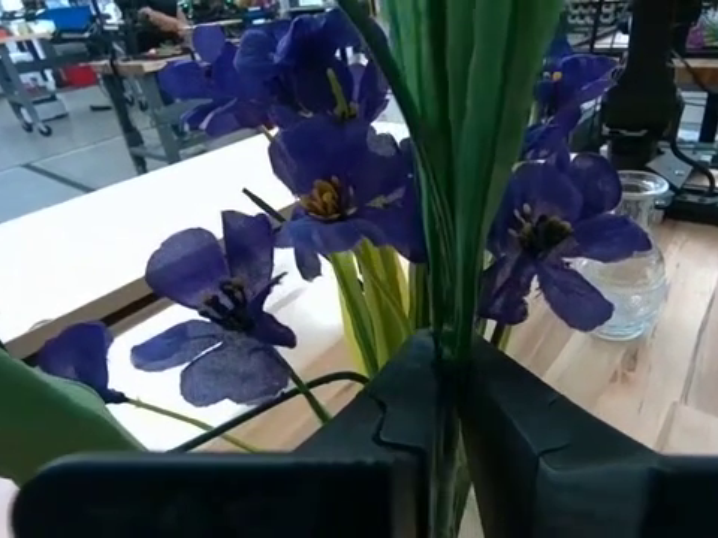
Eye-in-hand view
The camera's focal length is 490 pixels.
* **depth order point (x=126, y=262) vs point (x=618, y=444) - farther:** Point (x=126, y=262)
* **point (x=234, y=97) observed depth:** 120 millimetres
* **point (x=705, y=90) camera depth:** 1236 millimetres
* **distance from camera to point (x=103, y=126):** 4351 millimetres
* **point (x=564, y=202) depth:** 105 millimetres
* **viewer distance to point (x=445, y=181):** 88 millimetres
